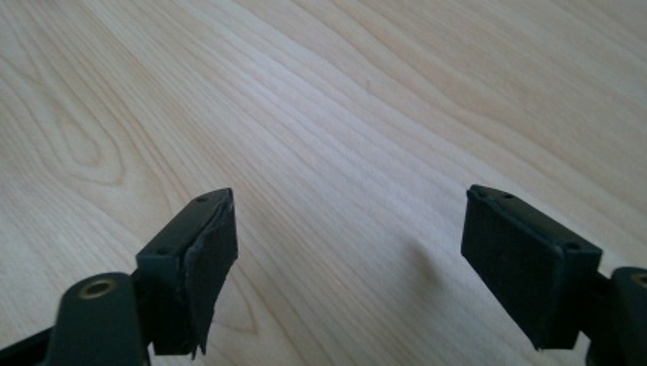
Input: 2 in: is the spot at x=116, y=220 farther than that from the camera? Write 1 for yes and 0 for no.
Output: 1
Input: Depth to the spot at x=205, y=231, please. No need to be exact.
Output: 3 in or so.
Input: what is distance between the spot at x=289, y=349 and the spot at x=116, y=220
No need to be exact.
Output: roughly 3 in
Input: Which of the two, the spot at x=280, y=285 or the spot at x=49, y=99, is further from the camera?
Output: The spot at x=49, y=99 is the more distant one.
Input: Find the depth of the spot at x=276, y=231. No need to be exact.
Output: That's 5 in.
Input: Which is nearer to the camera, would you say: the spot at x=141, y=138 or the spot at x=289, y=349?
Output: Looks like the spot at x=289, y=349.
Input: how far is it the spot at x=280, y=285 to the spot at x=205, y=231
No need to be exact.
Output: Looks like 2 in.
